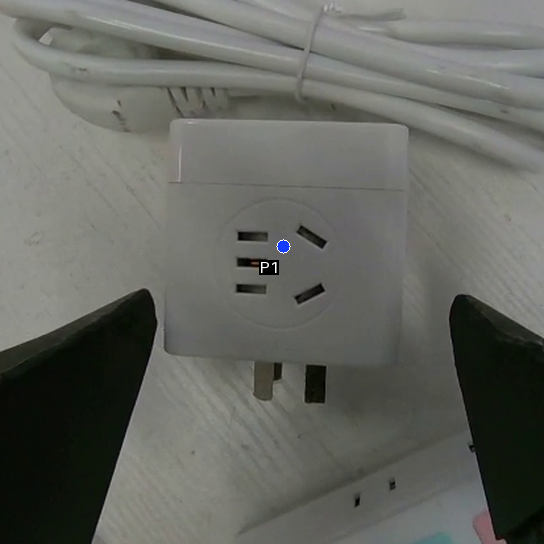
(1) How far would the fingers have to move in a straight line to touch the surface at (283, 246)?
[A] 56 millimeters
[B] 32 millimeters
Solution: [B]
